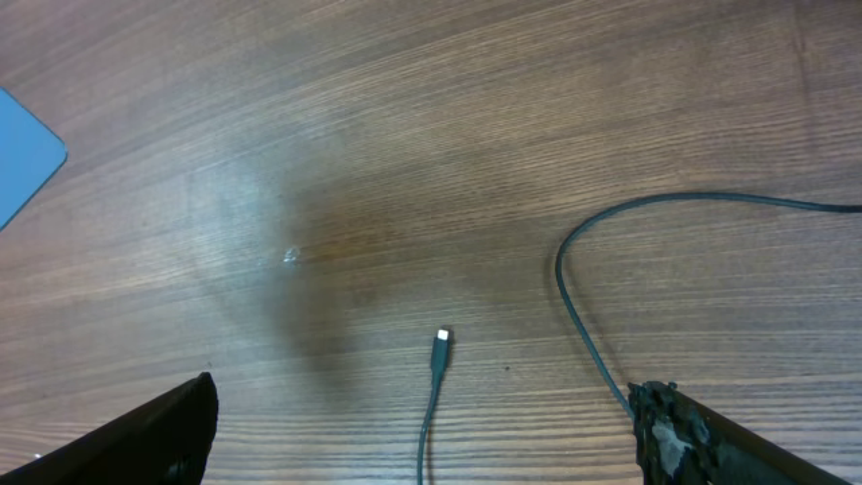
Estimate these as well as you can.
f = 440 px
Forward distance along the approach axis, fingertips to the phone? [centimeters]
10.3
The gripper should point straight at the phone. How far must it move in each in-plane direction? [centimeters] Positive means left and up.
[16.1, 3.3]
